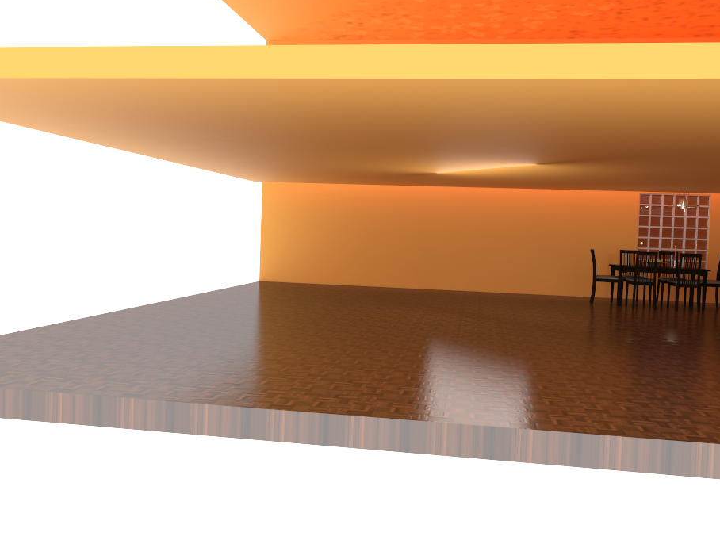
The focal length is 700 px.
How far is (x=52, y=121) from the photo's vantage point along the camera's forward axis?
18.1ft

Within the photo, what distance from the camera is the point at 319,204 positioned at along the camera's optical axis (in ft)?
39.9

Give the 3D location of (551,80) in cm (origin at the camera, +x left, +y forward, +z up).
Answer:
(-94, 341, 93)

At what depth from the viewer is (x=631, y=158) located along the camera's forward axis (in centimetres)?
657

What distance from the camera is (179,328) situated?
642 centimetres

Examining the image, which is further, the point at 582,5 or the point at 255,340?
the point at 582,5

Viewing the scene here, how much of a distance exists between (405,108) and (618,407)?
85.1 inches

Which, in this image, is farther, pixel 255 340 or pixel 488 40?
pixel 488 40

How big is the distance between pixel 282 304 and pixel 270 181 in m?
3.59

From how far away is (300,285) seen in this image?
461 inches

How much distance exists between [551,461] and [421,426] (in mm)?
656

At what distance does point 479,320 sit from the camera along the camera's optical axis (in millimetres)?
7791

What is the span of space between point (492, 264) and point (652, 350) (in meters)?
5.67

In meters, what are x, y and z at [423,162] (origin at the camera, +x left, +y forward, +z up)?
(-0.69, 7.57, 1.17)

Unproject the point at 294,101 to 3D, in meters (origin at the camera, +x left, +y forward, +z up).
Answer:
(0.40, 4.25, 1.02)

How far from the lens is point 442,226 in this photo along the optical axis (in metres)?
11.8

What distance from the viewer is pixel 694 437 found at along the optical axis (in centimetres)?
343

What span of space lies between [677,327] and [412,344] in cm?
355

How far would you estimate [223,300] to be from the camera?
8927 millimetres

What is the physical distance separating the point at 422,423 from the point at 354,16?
8.41 m

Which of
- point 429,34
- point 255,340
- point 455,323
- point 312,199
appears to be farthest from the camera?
point 312,199

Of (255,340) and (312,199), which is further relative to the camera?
(312,199)

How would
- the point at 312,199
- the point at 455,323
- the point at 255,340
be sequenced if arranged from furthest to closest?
the point at 312,199
the point at 455,323
the point at 255,340
